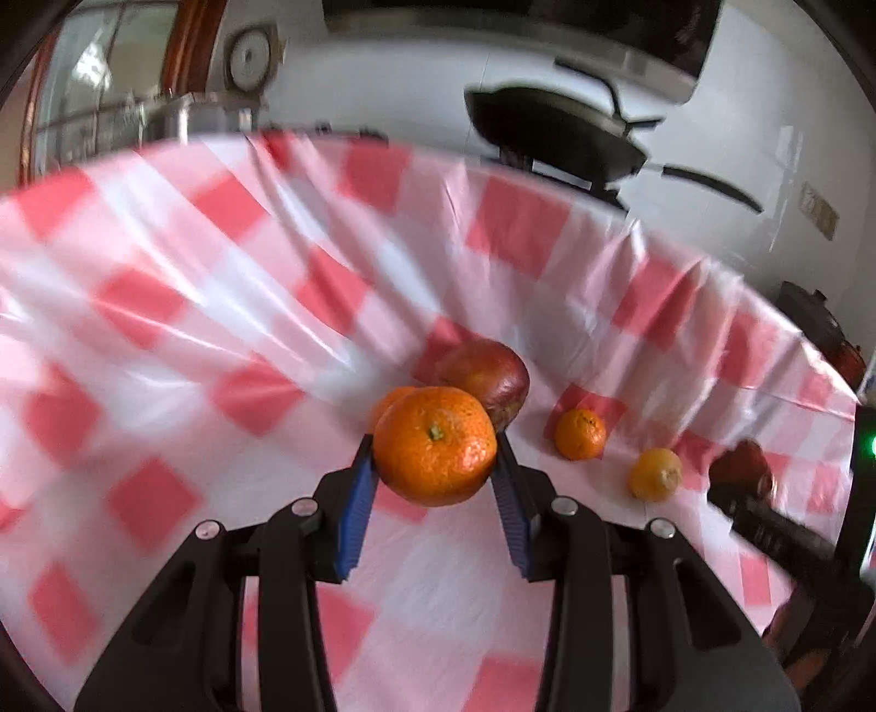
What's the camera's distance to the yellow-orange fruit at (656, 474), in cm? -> ~19.5 cm
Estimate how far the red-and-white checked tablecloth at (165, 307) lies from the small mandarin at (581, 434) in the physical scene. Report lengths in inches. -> ~11.6 in
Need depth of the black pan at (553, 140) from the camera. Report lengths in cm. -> ~36.0 cm
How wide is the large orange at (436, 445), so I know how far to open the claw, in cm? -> ~4.1 cm
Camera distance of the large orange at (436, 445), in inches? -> ~4.0 in
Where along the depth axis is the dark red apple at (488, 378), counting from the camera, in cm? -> ~20.5 cm
